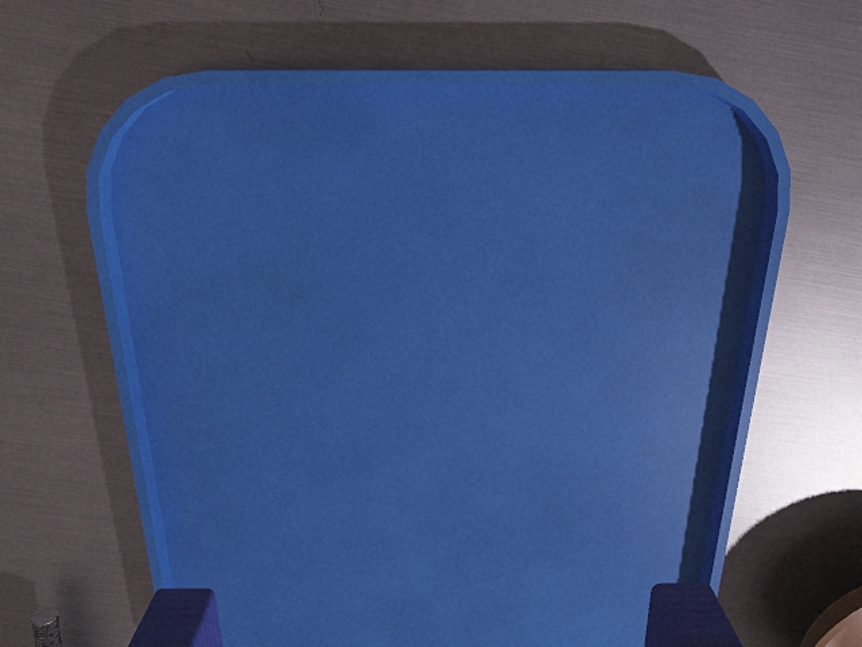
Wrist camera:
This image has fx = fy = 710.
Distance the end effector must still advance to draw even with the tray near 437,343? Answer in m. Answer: Approximately 0.102 m.
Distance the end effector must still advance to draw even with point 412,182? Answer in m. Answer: Approximately 0.101 m.
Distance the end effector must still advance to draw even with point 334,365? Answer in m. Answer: Approximately 0.102 m.
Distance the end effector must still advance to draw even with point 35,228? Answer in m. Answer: Approximately 0.104 m.
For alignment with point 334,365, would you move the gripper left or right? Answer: Left.
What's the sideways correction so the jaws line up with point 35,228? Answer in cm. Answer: Left 10.9 cm.
